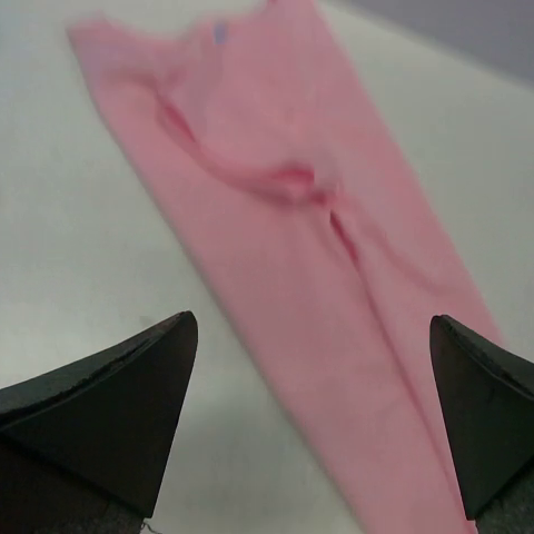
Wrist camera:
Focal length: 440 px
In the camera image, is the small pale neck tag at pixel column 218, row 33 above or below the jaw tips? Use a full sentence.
The small pale neck tag at pixel column 218, row 33 appears above the jaw tips in the camera image.
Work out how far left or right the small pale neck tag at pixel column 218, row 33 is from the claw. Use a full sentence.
The arm's lateral step to align the jaws with the small pale neck tag at pixel column 218, row 33 is 8.6cm left.
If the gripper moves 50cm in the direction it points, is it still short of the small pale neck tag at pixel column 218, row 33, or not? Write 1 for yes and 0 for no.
0
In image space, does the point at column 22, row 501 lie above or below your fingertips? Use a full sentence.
In the image, the point at column 22, row 501 is below the fingertips.
